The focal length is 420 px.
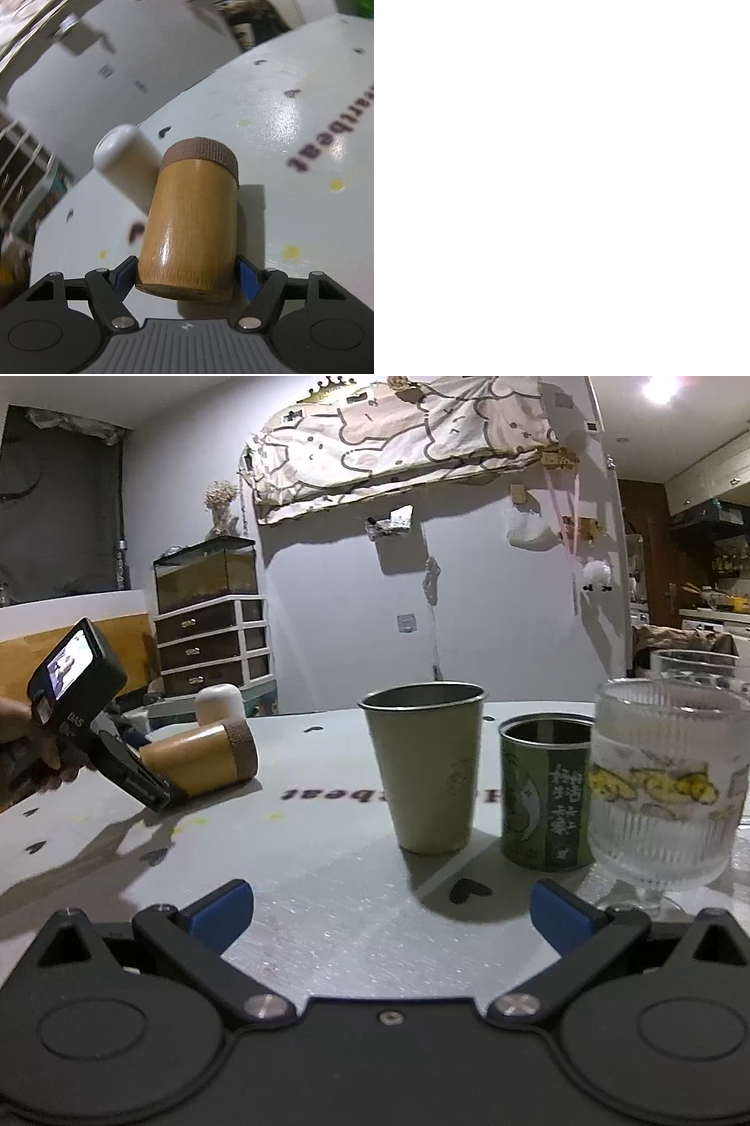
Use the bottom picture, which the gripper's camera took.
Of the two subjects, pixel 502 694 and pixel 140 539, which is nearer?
pixel 502 694

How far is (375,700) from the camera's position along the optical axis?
0.298 m

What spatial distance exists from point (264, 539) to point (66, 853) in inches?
49.51

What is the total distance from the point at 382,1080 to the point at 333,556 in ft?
4.565

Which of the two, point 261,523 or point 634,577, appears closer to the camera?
point 261,523

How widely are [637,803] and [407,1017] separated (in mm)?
125

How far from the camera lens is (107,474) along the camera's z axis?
1.276 m

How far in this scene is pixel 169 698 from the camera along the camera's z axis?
1311 mm

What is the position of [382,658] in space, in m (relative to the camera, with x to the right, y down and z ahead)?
(0.020, -0.291, 1.330)

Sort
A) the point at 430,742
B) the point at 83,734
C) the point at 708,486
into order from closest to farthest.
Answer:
the point at 430,742, the point at 83,734, the point at 708,486

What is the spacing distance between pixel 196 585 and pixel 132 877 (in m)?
1.191

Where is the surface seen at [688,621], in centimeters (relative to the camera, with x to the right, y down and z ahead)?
(218.4, -95.6, 233.7)

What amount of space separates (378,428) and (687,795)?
1385 millimetres

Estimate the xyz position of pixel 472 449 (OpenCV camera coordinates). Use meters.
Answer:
(0.266, -0.880, 0.996)

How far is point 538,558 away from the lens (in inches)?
42.93

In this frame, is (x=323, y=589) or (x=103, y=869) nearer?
(x=103, y=869)

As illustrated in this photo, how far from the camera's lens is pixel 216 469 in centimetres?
125.5

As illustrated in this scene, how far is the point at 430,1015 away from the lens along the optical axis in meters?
0.053

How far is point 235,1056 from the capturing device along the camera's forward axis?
0.044 meters

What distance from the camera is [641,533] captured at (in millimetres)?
2528

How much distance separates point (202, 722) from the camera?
50.0 cm

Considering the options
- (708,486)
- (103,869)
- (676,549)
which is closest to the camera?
(103,869)

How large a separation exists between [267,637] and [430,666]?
55.5cm
